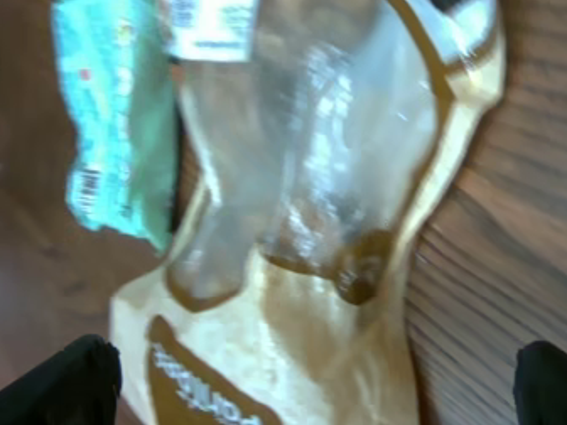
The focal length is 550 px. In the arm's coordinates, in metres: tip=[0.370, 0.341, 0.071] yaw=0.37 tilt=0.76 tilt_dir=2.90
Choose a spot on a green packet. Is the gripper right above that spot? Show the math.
Green packet: at (110, 58)
Spot straight below the gripper: (497, 283)
Offset right in the image ~ -0.159 m
Offset up in the image ~ 0.078 m
Image right, in the arm's axes = (cos(yaw), sin(yaw)) = (cos(0.37), sin(0.37)) = (0.932, 0.362)
Image up, in the arm's axes = (-sin(yaw), cos(yaw)) = (-0.362, 0.932)
Move = offset right * image right + offset up * image up = -0.159 * (0.932, 0.362) + 0.078 * (-0.362, 0.932) = (-0.176, 0.015) m
Goal = tip + move = (0.370, 0.341) + (-0.176, 0.015) = (0.194, 0.356) m
Length of the move = sqrt((-0.176)**2 + 0.015**2) = 0.177 m
Lined up (within 0.02 m)? 0.177 >= 0.02, so no
